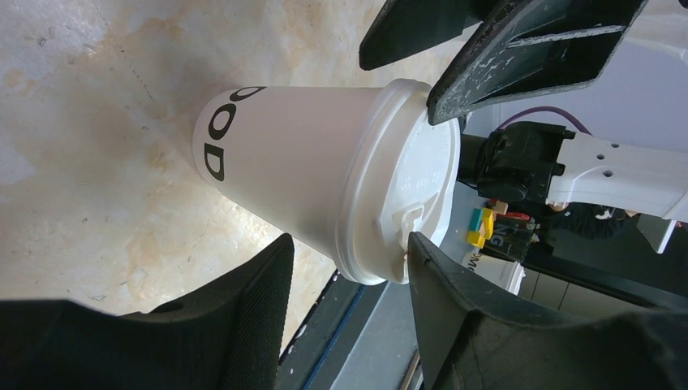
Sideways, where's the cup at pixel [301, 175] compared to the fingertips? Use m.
0.018 metres left.
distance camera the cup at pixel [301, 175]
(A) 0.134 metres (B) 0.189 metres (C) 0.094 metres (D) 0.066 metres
A
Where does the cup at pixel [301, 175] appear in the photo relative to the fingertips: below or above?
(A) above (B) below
A
